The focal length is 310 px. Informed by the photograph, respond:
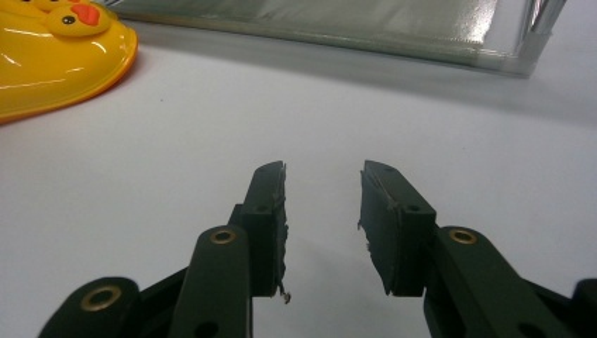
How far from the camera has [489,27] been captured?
238 millimetres

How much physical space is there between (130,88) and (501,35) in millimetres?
298

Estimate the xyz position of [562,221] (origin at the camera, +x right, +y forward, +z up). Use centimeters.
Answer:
(11.6, 13.3, -2.3)

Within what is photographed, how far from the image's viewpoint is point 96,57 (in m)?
0.24

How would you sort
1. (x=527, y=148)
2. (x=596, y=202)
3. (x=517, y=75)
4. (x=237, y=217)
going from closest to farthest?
(x=237, y=217) < (x=596, y=202) < (x=527, y=148) < (x=517, y=75)

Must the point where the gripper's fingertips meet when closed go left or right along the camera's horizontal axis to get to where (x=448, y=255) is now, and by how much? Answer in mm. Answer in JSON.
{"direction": "right", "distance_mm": 23}

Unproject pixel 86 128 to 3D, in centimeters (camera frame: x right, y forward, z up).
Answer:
(-15.8, 22.6, 3.0)

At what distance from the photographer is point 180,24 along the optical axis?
0.32m

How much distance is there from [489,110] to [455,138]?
3.3 cm

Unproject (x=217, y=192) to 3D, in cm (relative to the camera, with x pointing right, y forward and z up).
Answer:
(-4.5, 17.0, -1.3)

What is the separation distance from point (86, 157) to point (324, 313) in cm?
18.6

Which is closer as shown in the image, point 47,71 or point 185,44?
point 47,71

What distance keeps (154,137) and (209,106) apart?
0.04m

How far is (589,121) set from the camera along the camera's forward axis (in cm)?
16.7

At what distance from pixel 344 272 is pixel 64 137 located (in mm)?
223

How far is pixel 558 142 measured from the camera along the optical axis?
16.1 cm

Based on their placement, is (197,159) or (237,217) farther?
(197,159)

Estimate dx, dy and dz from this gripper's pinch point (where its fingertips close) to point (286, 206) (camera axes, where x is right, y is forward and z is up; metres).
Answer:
(-0.015, 0.046, -0.013)

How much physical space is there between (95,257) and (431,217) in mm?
161

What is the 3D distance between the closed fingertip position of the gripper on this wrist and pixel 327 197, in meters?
0.05

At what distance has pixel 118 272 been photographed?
0.482ft

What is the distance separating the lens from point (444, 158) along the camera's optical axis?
0.539ft

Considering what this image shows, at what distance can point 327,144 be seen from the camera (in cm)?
18.3

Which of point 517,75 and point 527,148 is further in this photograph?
point 517,75

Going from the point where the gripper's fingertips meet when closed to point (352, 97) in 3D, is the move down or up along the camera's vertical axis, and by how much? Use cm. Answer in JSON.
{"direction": "up", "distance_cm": 5.5}

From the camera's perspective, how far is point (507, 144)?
6.47 inches

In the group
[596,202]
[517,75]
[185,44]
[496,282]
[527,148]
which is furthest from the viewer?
[185,44]
